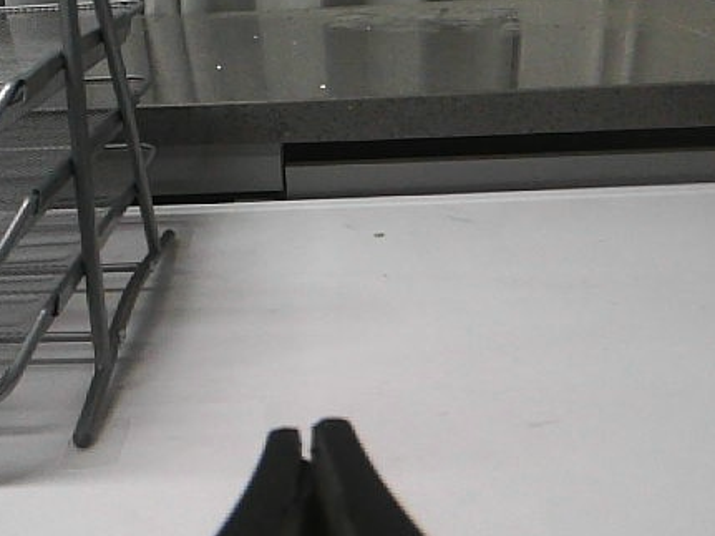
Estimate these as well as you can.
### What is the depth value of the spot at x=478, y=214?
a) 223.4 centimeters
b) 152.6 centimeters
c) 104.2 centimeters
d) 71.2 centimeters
d

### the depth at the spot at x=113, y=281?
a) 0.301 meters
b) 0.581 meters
b

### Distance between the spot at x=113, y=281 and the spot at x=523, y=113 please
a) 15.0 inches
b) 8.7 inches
a

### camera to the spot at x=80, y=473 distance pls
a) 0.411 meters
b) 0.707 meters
a

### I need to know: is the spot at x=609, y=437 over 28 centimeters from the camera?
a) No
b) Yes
b

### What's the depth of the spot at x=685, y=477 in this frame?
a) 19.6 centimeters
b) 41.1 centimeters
b

